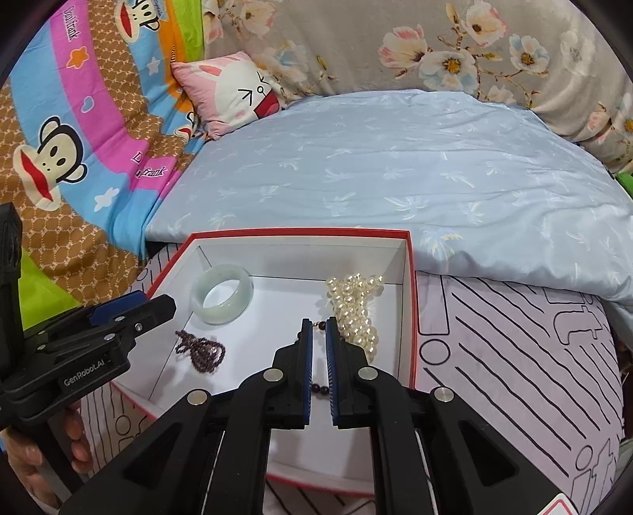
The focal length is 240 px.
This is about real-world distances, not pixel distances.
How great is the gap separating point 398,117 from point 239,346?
633mm

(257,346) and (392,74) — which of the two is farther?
(392,74)

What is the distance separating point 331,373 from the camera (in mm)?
83

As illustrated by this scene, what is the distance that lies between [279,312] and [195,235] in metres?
0.130

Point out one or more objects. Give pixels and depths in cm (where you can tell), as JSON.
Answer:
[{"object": "red-rimmed white box", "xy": [412, 301], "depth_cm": 14.4}, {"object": "dark bead bracelet", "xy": [323, 390]}, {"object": "pale green jade bangle", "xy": [222, 299]}, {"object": "dark purple bead strand", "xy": [202, 351]}, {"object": "monkey-print blanket", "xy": [67, 151]}]

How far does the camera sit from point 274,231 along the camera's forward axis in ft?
0.736

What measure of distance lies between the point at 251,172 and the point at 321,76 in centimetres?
67.7

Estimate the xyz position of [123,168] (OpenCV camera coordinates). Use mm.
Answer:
(-434, -219, 385)

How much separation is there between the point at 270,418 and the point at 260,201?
0.296 metres

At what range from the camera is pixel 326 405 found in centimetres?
16.4

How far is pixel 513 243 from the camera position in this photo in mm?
196

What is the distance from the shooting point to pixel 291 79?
0.772 meters

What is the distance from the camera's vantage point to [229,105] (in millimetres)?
648

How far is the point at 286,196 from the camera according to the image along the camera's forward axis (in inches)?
12.46

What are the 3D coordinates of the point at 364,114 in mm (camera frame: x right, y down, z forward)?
(128, -420, 577)

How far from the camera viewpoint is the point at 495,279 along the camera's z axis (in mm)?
198

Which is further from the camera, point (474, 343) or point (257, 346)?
point (257, 346)

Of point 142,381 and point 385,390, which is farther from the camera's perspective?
point 142,381
